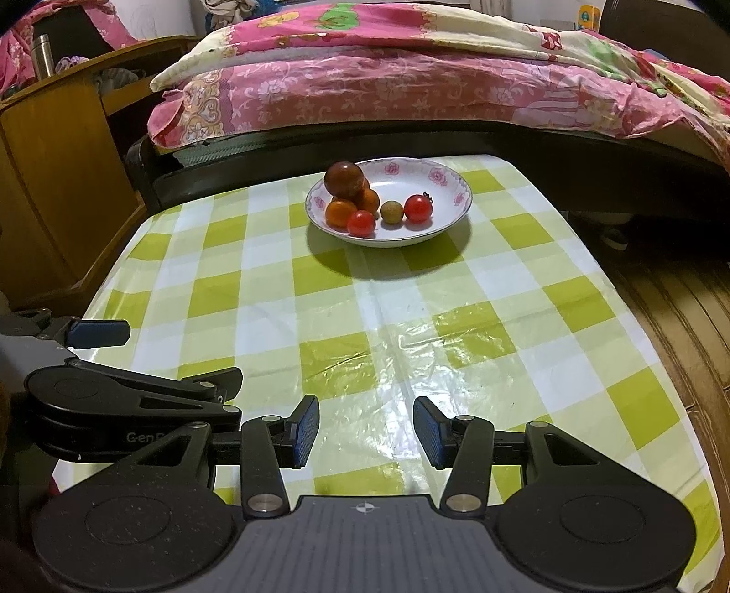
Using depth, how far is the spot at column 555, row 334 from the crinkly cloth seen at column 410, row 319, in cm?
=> 12.2
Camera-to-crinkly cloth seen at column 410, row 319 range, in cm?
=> 27.4
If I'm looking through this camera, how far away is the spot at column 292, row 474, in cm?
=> 19.8
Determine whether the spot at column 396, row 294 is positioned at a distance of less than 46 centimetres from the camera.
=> yes
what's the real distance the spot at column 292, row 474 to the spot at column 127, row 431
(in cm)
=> 12.7
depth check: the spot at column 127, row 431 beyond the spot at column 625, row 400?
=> no
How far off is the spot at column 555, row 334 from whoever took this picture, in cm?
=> 24.5
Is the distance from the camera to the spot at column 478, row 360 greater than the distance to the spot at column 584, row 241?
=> no
